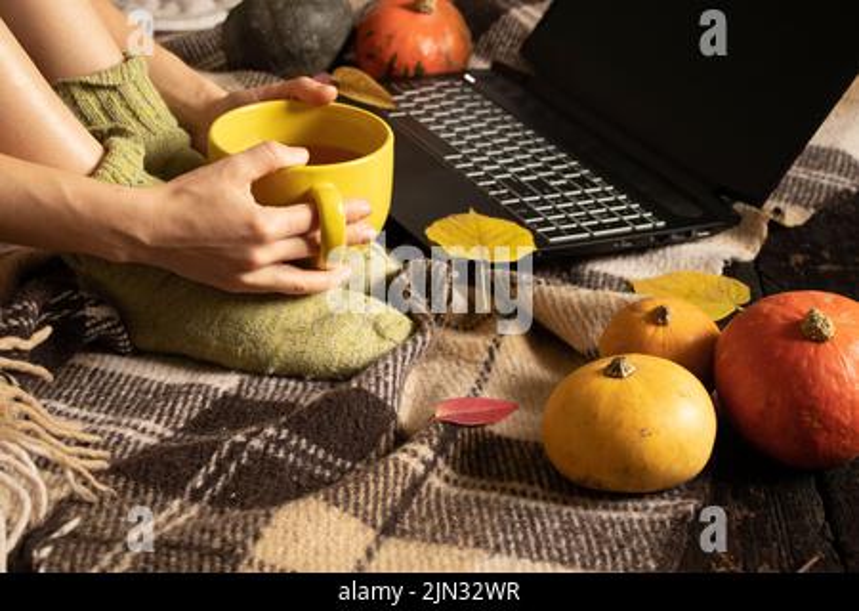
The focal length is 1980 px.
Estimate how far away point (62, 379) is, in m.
1.220
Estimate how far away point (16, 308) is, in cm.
121.8
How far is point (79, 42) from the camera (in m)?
1.318
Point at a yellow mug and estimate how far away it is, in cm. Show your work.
Position in the image: (315, 176)
Edge pixels: (220, 117), (392, 193)
Span in the image = √((392 − 220)² + (193 − 117)²) = 188 px
Actual span ≈ 11.8 cm
Depth = focal length × actual span / span in the image = 1980 × 11.8 / 188 = 124.3 cm
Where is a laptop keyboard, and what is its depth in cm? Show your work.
Position in the image: (522, 165)
Edge pixels: (396, 84), (651, 230)
Span in the image = √((651 − 396)² + (230 − 84)²) = 294 px
Actual span ≈ 21.6 cm
Depth = focal length × actual span / span in the image = 1980 × 21.6 / 294 = 145.5 cm
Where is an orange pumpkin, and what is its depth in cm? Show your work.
Position in the image: (665, 335)
Edge pixels: (609, 325), (714, 342)
Span in the image = √((714 − 609)² + (342 − 325)²) = 106 px
Actual span ≈ 6.5 cm
Depth = focal length × actual span / span in the image = 1980 × 6.5 / 106 = 121.4 cm
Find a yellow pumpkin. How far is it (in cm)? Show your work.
Position in the image: (630, 424)
Edge pixels: (543, 428), (714, 422)
Span in the image = √((714 − 543)² + (428 − 422)²) = 171 px
Actual span ≈ 9.7 cm
Depth = focal length × actual span / span in the image = 1980 × 9.7 / 171 = 112.3 cm
